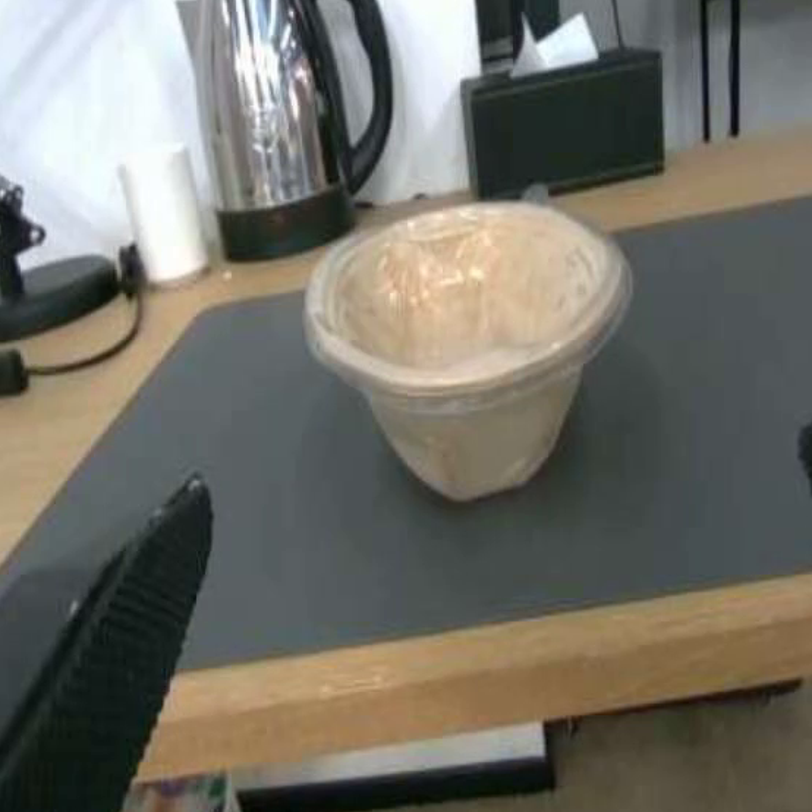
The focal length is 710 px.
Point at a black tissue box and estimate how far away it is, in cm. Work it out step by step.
Location: (576, 125)
Edges: (467, 144), (661, 106)
Size in the image = sqrt((661 - 467)^2 + (144 - 106)^2) = 198 px
Real size ≈ 20.3 cm
Depth = focal length * real size / size in the image = 710 * 20.3 / 198 = 72.8 cm
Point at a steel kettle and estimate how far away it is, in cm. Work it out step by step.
Location: (289, 169)
Edges: (198, 104), (390, 81)
Size in the image = sqrt((390 - 198)^2 + (104 - 81)^2) = 193 px
Real size ≈ 19.9 cm
Depth = focal length * real size / size in the image = 710 * 19.9 / 193 = 73.2 cm
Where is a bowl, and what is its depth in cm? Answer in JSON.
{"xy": [465, 315], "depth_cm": 40.5}
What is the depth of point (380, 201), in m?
0.865
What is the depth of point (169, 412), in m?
0.450
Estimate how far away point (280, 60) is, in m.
0.688
